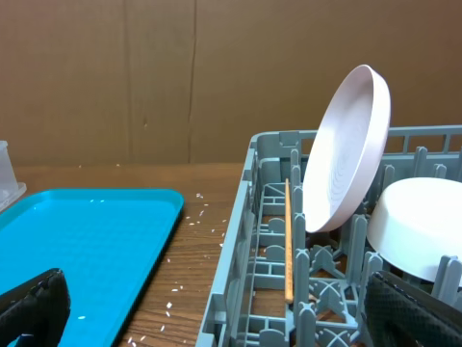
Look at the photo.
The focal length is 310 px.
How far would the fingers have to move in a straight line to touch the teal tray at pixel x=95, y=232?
roughly 40.3 centimetres
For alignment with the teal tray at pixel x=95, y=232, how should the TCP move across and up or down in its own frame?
17.7 centimetres to the left; 19.8 centimetres down
